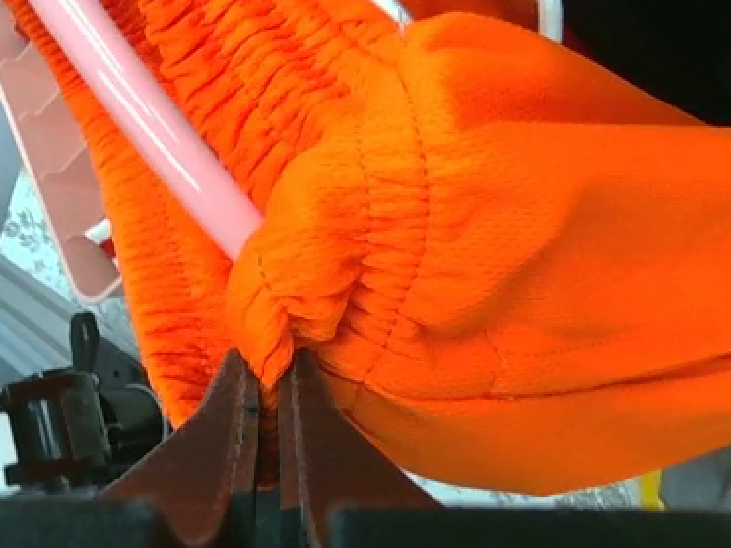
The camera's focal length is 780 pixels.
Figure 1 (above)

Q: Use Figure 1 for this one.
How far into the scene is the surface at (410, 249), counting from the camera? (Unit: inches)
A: about 5.3in
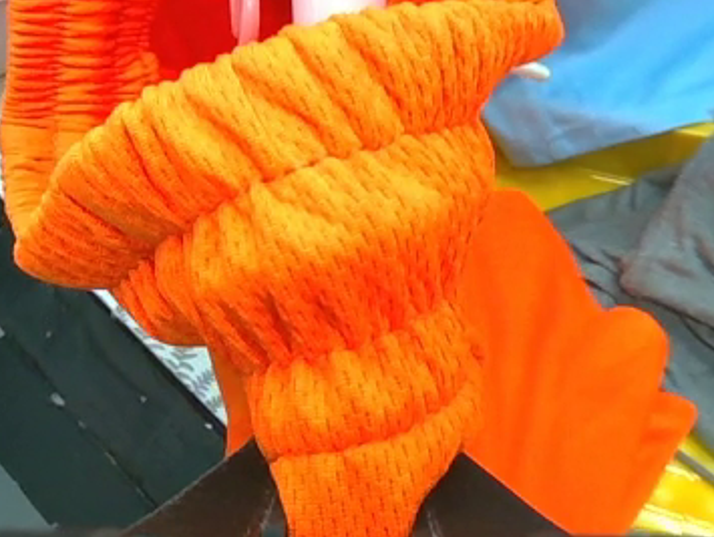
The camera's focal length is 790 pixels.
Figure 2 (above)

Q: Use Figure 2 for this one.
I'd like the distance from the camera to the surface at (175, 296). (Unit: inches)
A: about 3.6in
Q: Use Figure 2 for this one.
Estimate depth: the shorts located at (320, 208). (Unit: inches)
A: about 3.2in
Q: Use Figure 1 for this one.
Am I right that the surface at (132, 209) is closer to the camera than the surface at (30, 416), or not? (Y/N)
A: Y
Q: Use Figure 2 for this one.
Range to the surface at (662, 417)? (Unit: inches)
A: about 16.3in
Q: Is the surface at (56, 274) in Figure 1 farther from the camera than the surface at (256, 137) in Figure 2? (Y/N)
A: Y
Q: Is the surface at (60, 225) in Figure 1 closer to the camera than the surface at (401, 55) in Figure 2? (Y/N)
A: N
